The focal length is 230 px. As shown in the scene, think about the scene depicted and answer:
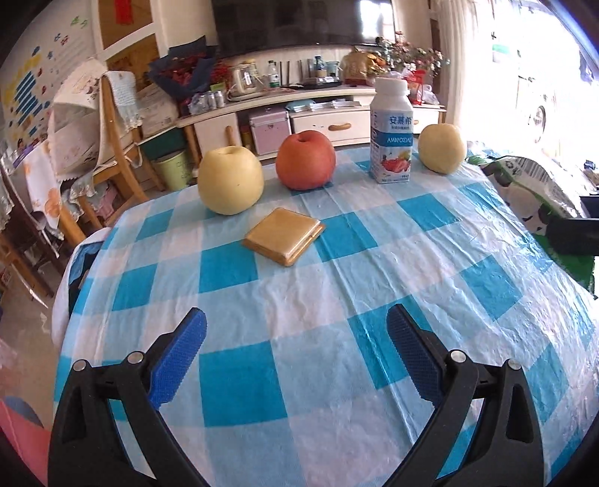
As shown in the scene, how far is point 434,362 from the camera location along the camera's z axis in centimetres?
6.3

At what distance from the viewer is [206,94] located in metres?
0.99

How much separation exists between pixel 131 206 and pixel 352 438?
1.77m

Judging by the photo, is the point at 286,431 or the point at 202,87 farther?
the point at 202,87

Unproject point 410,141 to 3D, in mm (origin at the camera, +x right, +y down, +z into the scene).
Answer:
(141, -127, 236)

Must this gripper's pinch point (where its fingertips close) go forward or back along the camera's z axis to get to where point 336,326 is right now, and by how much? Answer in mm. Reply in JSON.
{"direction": "forward", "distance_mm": 20}

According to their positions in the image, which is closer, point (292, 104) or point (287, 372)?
point (287, 372)

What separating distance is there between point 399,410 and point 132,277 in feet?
0.90

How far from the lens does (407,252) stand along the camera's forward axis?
0.19 meters

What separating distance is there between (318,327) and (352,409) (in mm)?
62

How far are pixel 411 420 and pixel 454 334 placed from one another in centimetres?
6.9

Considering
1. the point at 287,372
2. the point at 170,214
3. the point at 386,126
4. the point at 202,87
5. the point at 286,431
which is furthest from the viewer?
the point at 202,87

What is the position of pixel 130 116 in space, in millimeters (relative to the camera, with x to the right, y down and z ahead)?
(-889, -691, 851)

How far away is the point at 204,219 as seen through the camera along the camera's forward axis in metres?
0.27

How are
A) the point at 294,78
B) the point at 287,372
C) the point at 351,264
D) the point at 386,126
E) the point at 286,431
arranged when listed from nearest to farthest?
the point at 286,431, the point at 287,372, the point at 351,264, the point at 386,126, the point at 294,78

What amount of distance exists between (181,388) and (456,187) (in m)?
0.38

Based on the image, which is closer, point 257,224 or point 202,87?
point 257,224

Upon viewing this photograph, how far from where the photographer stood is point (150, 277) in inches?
8.10

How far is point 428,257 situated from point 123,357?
28.5 cm

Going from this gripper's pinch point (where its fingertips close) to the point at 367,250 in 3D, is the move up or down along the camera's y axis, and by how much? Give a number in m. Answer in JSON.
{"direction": "up", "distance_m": 0.030}

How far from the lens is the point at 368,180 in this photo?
28.3 cm

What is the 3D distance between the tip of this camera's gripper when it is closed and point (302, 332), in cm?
3.3

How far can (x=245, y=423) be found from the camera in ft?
0.35

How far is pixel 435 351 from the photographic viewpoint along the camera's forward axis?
0.07 metres

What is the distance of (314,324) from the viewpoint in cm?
15.5

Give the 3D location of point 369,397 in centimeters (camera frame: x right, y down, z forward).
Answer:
(4.4, 9.2, 11.1)

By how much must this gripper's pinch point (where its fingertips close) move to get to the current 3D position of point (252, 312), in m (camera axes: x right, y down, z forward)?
(-0.033, 0.017, 0.037)
